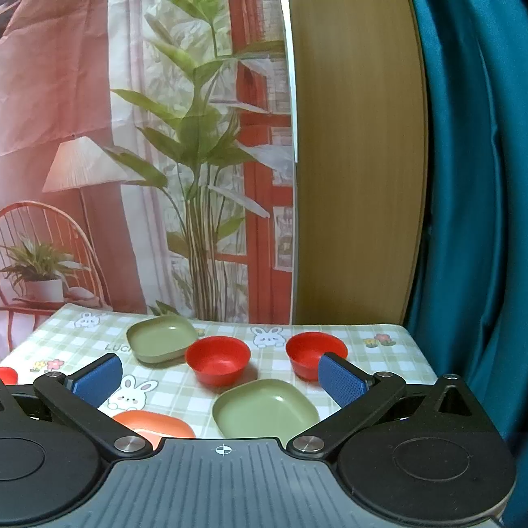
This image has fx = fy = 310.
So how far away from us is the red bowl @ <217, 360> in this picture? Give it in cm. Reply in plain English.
Close to 59.4 cm.
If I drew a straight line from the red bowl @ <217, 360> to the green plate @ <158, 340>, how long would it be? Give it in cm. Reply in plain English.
The distance is about 15.9 cm.
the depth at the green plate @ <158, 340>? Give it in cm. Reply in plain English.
Depth: 67.6 cm.
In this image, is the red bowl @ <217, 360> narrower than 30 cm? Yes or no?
yes
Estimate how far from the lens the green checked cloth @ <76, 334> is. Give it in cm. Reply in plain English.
Close to 70.6 cm.
